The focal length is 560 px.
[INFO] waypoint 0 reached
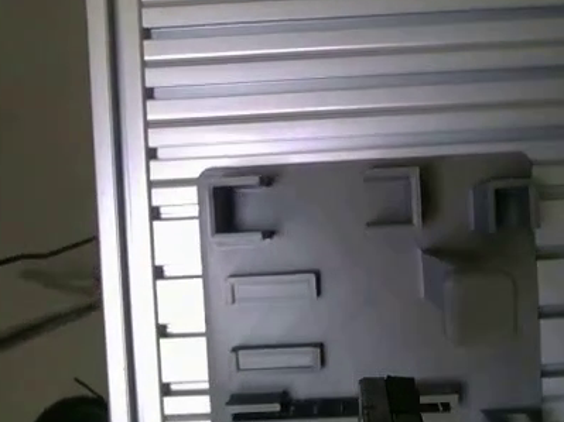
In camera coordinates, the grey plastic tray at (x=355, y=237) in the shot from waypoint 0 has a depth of 0.358 meters.
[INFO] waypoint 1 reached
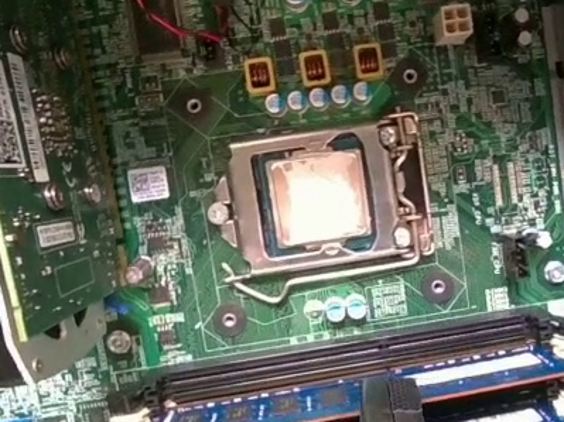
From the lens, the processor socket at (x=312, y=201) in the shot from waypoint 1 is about 0.190 meters away.
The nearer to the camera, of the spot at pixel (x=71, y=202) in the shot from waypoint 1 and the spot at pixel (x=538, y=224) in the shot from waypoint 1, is the spot at pixel (x=71, y=202) in the shot from waypoint 1.
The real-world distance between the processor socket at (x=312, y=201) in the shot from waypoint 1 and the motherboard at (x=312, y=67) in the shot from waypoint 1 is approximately 0.045 meters.
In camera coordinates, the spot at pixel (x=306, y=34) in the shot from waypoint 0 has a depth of 0.369 meters.
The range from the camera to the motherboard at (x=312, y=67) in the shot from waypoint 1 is 0.187 meters.
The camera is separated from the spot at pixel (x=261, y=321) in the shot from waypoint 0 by 0.363 meters.
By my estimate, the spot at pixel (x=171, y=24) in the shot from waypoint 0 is 0.381 meters from the camera.
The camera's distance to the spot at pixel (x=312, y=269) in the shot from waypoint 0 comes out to 0.360 meters.
